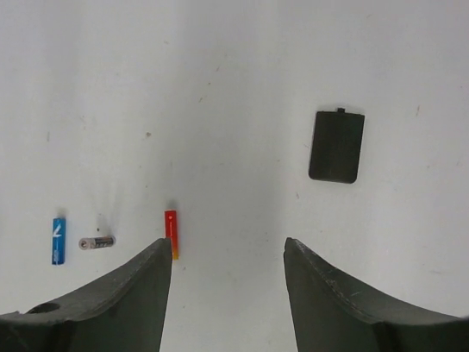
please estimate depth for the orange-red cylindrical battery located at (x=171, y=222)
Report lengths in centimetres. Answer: Around 29.3 centimetres.
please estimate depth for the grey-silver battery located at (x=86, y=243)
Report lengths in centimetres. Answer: Around 29.0 centimetres.
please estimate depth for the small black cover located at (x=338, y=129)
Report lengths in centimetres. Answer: Around 27.5 centimetres.
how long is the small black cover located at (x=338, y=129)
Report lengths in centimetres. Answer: Around 6.1 centimetres.
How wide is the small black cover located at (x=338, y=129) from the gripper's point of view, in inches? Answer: Around 1.5 inches.
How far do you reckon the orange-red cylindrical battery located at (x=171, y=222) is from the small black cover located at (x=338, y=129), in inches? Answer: Around 6.3 inches.
